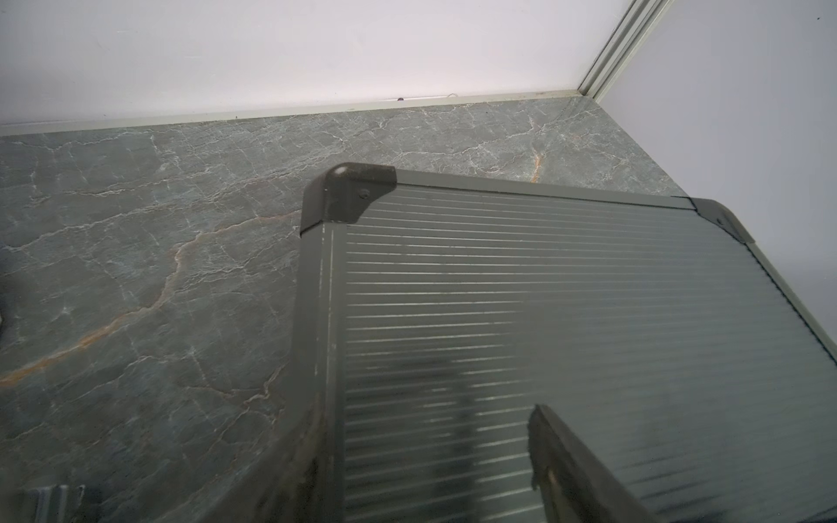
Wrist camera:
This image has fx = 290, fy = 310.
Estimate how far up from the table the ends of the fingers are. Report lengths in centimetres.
11.5 centimeters
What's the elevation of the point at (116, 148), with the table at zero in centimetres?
0.0 centimeters
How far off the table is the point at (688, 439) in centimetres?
10.0 centimeters
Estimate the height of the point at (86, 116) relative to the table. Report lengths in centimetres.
0.0 centimeters
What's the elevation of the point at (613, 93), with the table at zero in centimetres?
1.9 centimeters
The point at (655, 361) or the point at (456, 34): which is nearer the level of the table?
the point at (456, 34)
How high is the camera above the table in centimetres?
21.9 centimeters
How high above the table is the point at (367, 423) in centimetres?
10.0 centimeters
